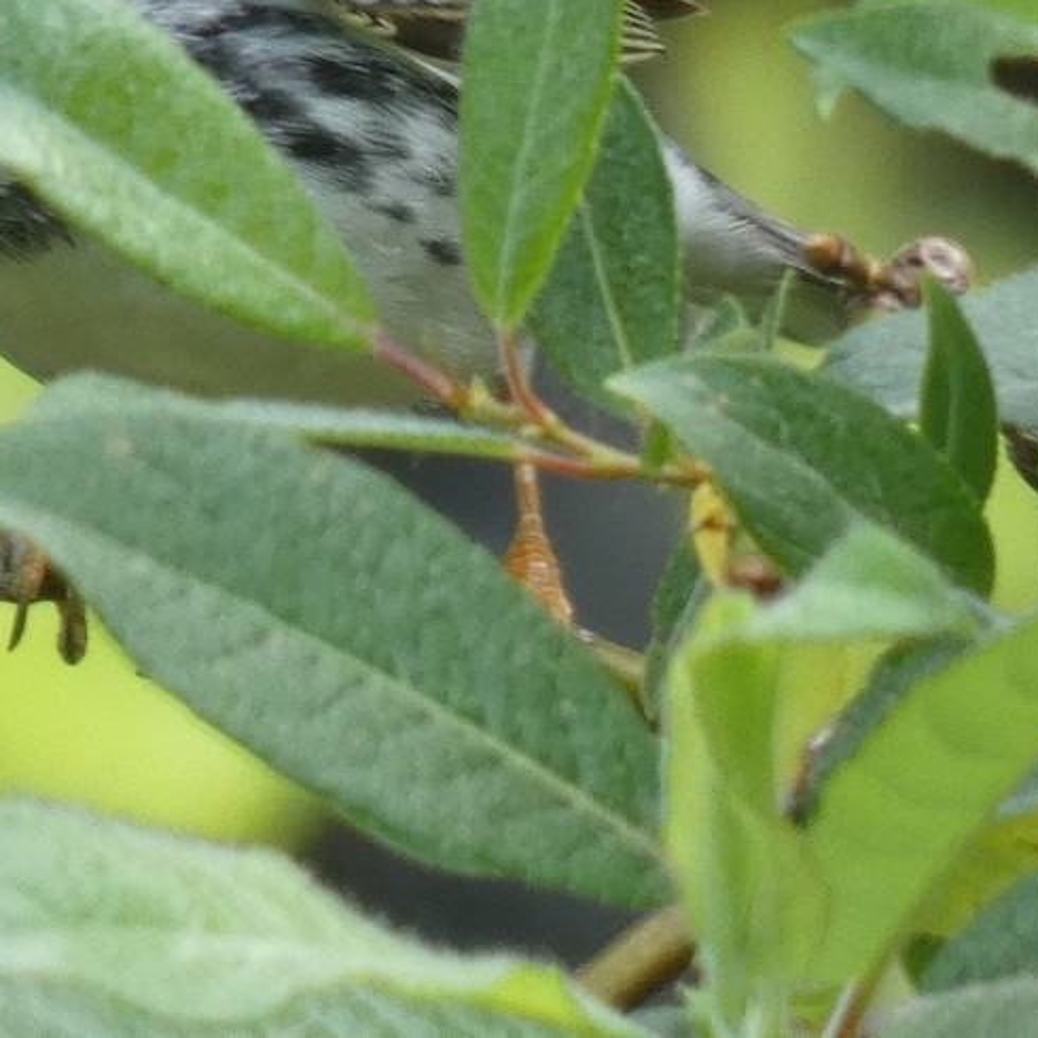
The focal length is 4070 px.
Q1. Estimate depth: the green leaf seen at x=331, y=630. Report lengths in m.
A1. 0.238 m

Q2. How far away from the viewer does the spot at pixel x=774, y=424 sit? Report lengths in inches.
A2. 9.7 in

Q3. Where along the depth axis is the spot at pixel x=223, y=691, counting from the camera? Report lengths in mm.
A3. 235 mm

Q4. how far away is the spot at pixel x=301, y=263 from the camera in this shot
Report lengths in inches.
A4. 10.0 in

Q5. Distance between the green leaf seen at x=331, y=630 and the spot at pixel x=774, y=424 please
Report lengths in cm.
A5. 3.0 cm

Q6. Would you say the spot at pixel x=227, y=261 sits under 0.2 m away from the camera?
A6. no

